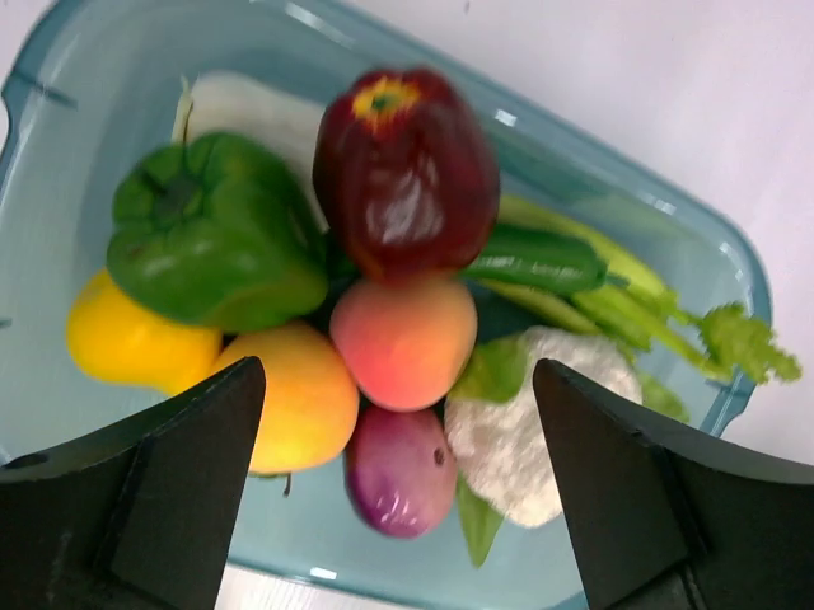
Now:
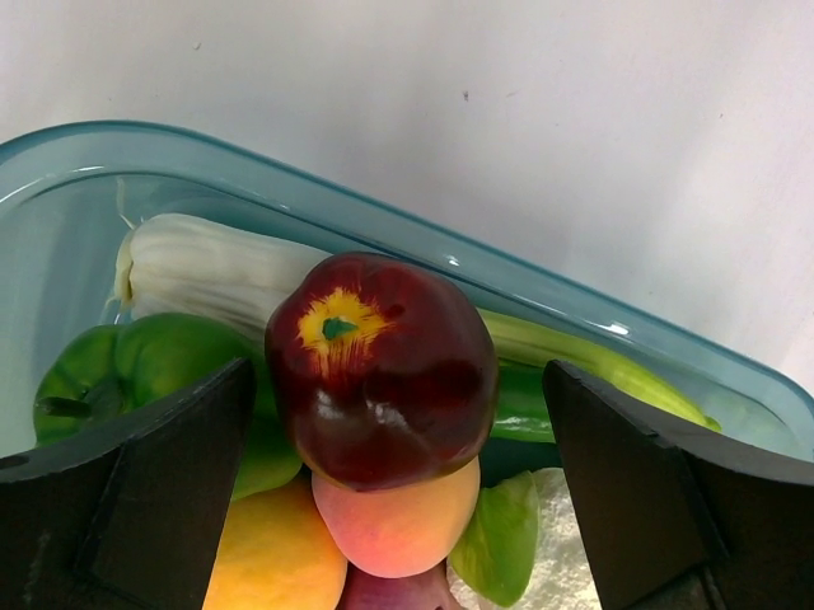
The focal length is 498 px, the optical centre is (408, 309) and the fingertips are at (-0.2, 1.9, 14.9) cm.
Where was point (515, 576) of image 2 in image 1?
[510, 384]
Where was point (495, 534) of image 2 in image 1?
[492, 360]
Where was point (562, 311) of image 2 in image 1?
[550, 150]
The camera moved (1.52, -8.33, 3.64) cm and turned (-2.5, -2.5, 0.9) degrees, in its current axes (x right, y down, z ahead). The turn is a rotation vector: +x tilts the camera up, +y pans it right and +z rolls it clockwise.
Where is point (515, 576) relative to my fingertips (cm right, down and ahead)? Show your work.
Same point in image 1: (510, 384)
Lens distortion: small
Without the rotation = (510, 384) rotated by (2.5, 2.5, -0.9) degrees = (533, 361)
Disparity in y = 361 - 576 = -215 px
Pixels from centre = 361 - 309 = 52 px
Depth = (focal length · move down - pixels from centre · move ahead) / disparity = (498 · (-8.33) - 52 · 3.64) / (-215) = (-4148.34 - 189.28) / (-215) = -4337.62 / (-215) = 20.2 cm
Right of the camera ≈ 4.4 cm
Down from the camera ≈ 11.0 cm
Offset = (right, down, depth) - fingertips = (4.4, 11.0, 20.2) - (-0.2, 1.9, 14.9) = (4.6, 9.1, 5.3) cm
Between the fingers? no
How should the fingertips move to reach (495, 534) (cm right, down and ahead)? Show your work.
Same point in image 1: (492, 360)
Lens distortion: small
Without the rotation = (492, 360) rotated by (2.5, 2.5, -0.9) degrees = (515, 337)
Disparity in y = 337 - 534 = -197 px
Pixels from centre = 337 - 309 = 28 px
Depth = (focal length · move down - pixels from centre · move ahead) / disparity = (498 · (-8.33) - 28 · 3.64) / (-197) = (-4148.34 - 101.92) / (-197) = -4250.26 / (-197) = 21.6 cm
Right of the camera = (x - centre x) · depth / focal length = (495 - 408) · 21.6 / 498 = 3.8 cm
Down from the camera = (y - centre y) · depth / focal length = (534 - 309) · 21.6 / 498 = 9.8 cm
Offset = (right, down, depth) - fingertips = (3.8, 9.8, 21.6) - (-0.2, 1.9, 14.9) = (4.0, 7.9, 6.7) cm
Between the fingers? no
